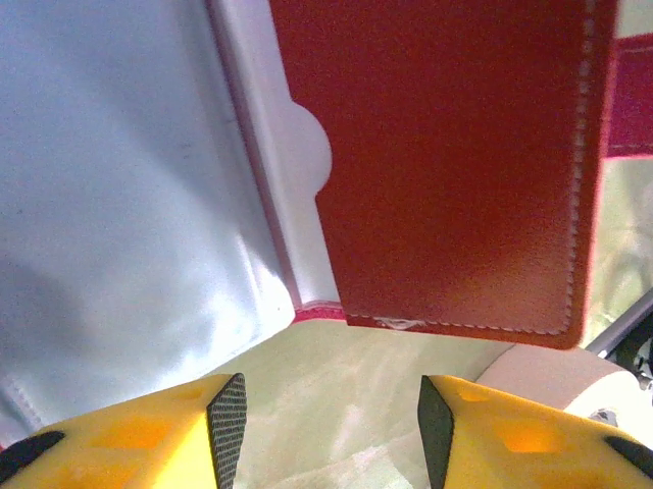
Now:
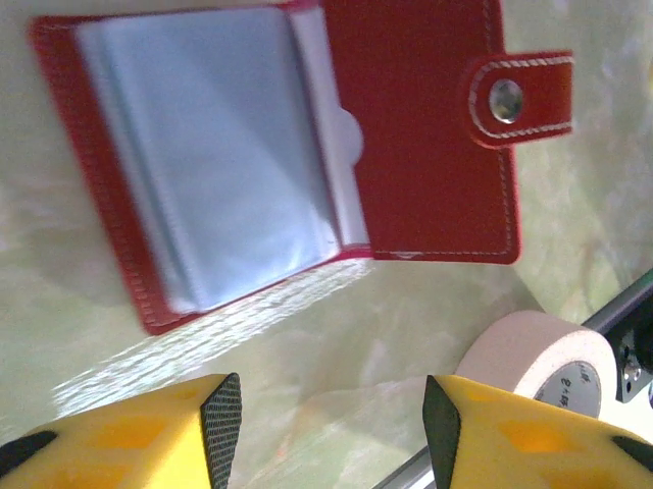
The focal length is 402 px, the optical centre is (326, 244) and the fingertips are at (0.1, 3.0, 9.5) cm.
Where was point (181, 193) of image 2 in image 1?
out of view
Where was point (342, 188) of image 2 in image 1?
[295, 226]
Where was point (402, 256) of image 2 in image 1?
[391, 324]
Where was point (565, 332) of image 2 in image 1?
[580, 373]
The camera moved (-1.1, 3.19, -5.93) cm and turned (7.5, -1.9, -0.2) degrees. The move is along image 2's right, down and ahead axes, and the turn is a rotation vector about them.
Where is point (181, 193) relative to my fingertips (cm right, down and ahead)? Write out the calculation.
Same point in image 1: out of view, so can't triangulate
Depth ≈ 13.2 cm
Right of the camera = (x - centre x) × depth / focal length = (181 - 326) × 13.2 / 402 = -4.8 cm
Down from the camera = (y - centre y) × depth / focal length = (193 - 244) × 13.2 / 402 = -1.7 cm
Offset = (right, down, depth) - fingertips = (-4.8, -1.7, 13.2) - (0.1, 3.0, 9.5) = (-4.9, -4.7, 3.7) cm
Between the fingers? no
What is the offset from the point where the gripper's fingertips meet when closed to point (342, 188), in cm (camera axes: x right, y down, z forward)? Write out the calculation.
Same point in image 1: (295, 226)
Lens distortion: small
Corrected for the turn = (295, 226) rotated by (-7.5, 1.9, 0.2) degrees = (308, 279)
Shift in y = 279 - 188 = 91 px
Pixels from centre = 279 - 244 = 35 px
Depth = (focal length × move down - pixels from centre × move ahead) / shift = (402 × 3.19 - 35 × (-5.93)) / 91 = (1282.38 - (-207.55)) / 91 = 1489.93 / 91 = 16.4 cm
Right of the camera = (x - centre x) × depth / focal length = (342 - 326) × 16.4 / 402 = 0.7 cm
Down from the camera = (y - centre y) × depth / focal length = (188 - 244) × 16.4 / 402 = -2.3 cm
Offset = (right, down, depth) - fingertips = (0.7, -2.3, 16.4) - (0.1, 3.0, 9.5) = (0.6, -5.3, 6.9) cm
Between the fingers? no
